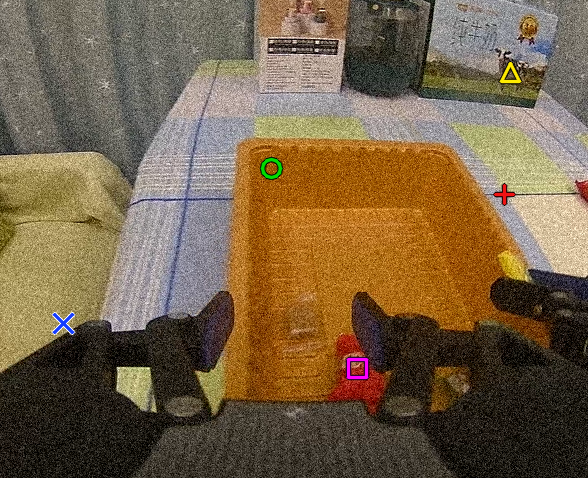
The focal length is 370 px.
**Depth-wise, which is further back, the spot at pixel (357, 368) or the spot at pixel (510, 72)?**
the spot at pixel (510, 72)

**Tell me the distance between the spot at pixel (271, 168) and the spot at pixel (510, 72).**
52.5 cm

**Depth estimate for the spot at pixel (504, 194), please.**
40.4 cm

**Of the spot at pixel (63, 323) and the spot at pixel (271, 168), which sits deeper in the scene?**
the spot at pixel (63, 323)

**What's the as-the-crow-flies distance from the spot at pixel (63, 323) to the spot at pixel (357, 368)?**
61.5 cm

